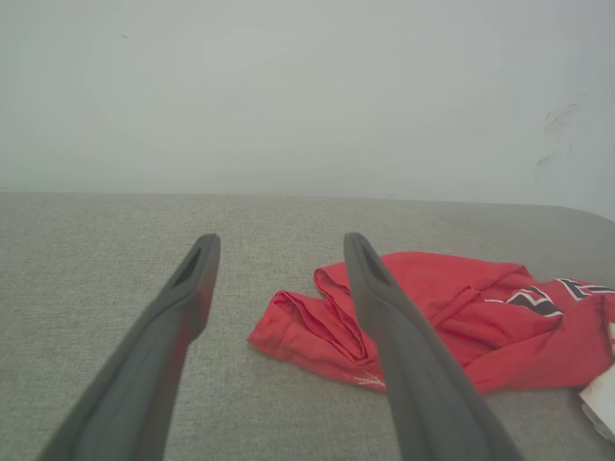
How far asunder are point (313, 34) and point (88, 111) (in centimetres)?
38.3

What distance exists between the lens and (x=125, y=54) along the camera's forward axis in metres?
0.442

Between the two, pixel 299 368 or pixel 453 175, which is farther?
pixel 453 175

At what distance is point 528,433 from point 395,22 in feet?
1.817

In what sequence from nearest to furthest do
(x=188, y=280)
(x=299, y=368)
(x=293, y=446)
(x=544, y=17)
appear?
(x=188, y=280), (x=293, y=446), (x=299, y=368), (x=544, y=17)

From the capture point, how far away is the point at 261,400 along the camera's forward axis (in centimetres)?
18.2

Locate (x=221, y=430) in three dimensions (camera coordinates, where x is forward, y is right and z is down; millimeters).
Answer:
(166, -46, 108)

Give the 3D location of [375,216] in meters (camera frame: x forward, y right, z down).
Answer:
(0.395, 0.084, -0.017)

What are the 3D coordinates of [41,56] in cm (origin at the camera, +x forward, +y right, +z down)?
(42.0, -39.3, -25.8)

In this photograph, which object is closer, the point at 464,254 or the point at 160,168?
the point at 464,254

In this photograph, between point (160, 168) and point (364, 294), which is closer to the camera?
point (364, 294)

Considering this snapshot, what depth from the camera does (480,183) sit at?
712mm

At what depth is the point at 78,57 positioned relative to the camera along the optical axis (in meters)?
0.432

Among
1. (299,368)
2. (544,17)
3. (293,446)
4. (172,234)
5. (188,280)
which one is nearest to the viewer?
(188,280)

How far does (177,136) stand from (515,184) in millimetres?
740

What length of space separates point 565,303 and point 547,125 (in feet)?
1.991

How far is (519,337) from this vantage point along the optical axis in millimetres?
210

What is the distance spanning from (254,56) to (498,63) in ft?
1.460

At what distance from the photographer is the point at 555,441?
0.625ft

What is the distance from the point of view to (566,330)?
0.677 ft

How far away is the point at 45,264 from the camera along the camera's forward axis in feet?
0.801

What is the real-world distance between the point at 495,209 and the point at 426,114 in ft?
0.757

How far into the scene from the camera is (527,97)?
0.615 m
